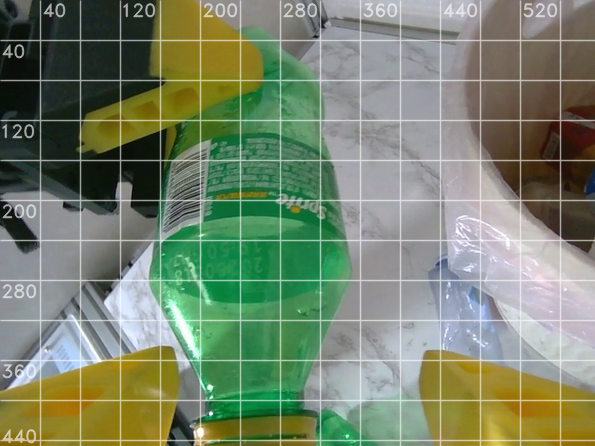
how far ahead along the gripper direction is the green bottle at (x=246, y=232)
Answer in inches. 0.5 inches
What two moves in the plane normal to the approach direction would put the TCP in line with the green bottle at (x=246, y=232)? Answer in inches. left 0.5 inches, up 1.2 inches
